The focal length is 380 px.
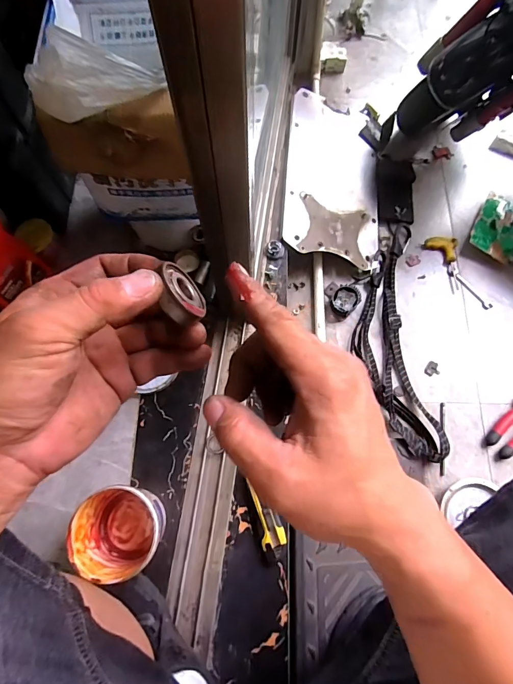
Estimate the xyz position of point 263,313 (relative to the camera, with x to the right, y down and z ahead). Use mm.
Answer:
(4, -16, 217)

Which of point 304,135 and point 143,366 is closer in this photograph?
point 143,366

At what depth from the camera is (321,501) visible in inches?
7.27

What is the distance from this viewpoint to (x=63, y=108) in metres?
0.389

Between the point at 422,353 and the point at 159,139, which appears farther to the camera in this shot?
the point at 422,353

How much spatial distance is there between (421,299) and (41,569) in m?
0.795

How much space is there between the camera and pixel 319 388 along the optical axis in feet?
0.650

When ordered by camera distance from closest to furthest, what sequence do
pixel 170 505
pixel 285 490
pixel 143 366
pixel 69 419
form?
pixel 285 490
pixel 69 419
pixel 143 366
pixel 170 505

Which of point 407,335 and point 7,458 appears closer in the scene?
point 7,458

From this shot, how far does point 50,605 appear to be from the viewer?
0.275 m

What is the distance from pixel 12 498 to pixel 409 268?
32.87 inches

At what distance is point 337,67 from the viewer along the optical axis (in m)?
1.026

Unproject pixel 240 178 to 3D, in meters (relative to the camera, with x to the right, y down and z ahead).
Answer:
(-0.015, -0.156, 0.366)

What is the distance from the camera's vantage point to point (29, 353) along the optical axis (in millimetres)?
179

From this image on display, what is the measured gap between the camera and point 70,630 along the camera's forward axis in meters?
0.277

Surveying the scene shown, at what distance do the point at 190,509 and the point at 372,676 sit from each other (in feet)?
1.156

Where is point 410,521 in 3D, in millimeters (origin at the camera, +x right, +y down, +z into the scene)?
(82, 96, 204)

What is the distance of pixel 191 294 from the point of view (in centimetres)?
23.7

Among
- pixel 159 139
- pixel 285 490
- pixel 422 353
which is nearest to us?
pixel 285 490

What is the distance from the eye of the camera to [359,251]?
2.703 feet

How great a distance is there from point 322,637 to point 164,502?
1.041 feet

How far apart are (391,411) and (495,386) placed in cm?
23.3

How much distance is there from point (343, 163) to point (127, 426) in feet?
2.434
